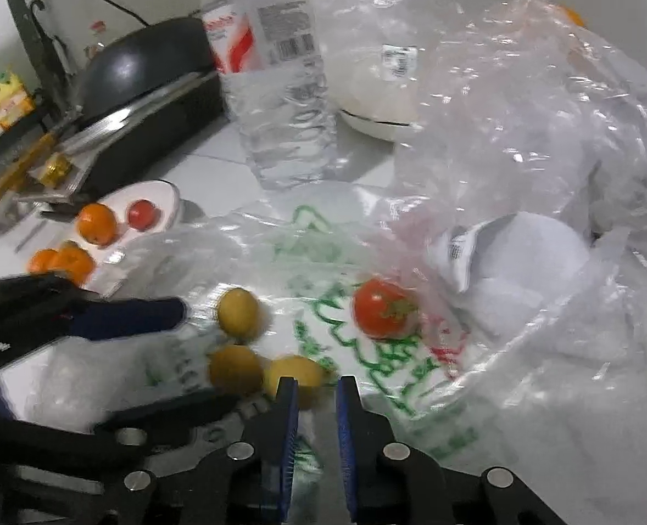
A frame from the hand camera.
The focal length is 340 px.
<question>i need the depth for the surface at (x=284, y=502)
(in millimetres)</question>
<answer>66</answer>
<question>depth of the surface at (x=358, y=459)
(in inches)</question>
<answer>2.9</answer>
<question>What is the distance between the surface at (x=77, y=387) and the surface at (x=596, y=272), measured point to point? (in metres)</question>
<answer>0.282</answer>
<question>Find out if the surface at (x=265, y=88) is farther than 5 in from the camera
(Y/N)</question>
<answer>Y.</answer>
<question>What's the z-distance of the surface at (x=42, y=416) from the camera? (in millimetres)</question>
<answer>154</answer>
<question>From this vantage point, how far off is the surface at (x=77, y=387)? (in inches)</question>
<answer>6.5</answer>
